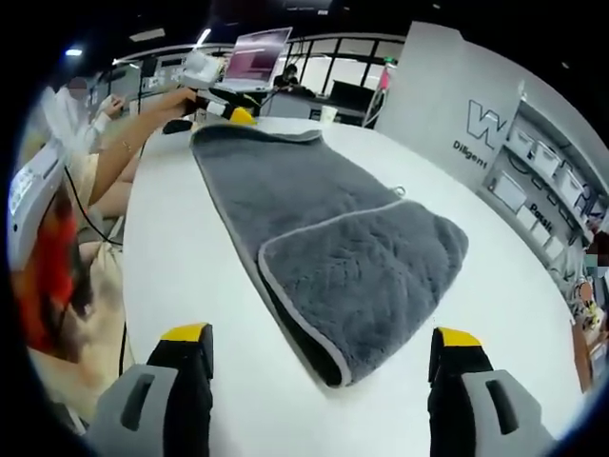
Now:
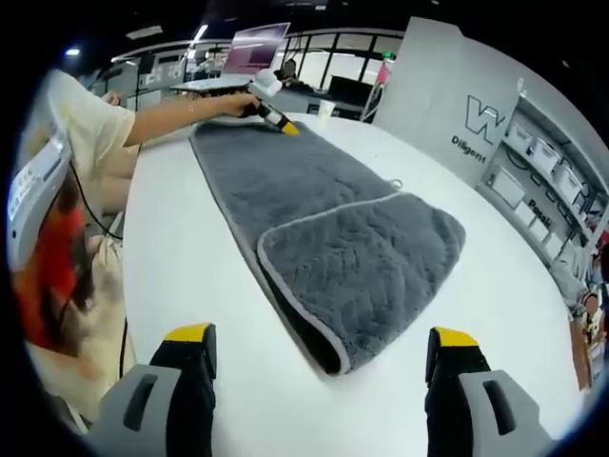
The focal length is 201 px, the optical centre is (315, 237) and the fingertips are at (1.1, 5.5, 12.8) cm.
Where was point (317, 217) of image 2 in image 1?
[319, 226]
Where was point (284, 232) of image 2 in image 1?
[285, 242]
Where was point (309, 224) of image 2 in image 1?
[311, 233]
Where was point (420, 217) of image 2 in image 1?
[422, 225]
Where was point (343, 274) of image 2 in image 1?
[344, 285]
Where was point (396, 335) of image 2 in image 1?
[398, 347]
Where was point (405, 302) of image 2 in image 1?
[408, 313]
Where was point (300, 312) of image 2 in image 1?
[300, 324]
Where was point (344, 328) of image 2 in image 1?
[346, 341]
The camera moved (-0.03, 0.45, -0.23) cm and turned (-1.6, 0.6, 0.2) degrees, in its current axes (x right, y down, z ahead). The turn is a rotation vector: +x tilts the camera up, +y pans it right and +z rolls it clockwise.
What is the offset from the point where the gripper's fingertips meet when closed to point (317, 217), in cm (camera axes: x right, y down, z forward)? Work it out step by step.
Match in image 1: (319, 226)
Lens distortion: small
Corrected for the turn = (319, 226) rotated by (1.6, -0.6, -0.2) degrees = (317, 220)
Parallax in y = 220 - 217 = 3 px, too small to triangulate
Depth by eye ≈ 23.7 cm
Right of the camera = (x - centre x) · depth / focal length = (317 - 315) · 23.7 / 201 = 0.2 cm
Down from the camera = (y - centre y) · depth / focal length = (217 - 237) · 23.7 / 201 = -2.4 cm
From the fingertips = (right, down, depth) - fingertips = (0.2, -2.4, 23.7) - (1.1, 5.5, 12.8) = (-0.9, -7.9, 10.9) cm
Between the fingers? no
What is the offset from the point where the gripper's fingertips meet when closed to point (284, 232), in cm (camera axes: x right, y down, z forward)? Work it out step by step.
Match in image 1: (285, 242)
Lens distortion: small
Corrected for the turn = (285, 242) rotated by (1.6, -0.6, -0.2) degrees = (283, 236)
Parallax in y = 236 - 232 = 4 px, too small to triangulate
Depth by eye ≈ 20.4 cm
Right of the camera = (x - centre x) · depth / focal length = (284 - 315) · 20.4 / 201 = -3.1 cm
Down from the camera = (y - centre y) · depth / focal length = (232 - 237) · 20.4 / 201 = -0.5 cm
From the fingertips = (right, down, depth) - fingertips = (-3.1, -0.5, 20.4) - (1.1, 5.5, 12.8) = (-4.2, -6.0, 7.6) cm
Between the fingers? no
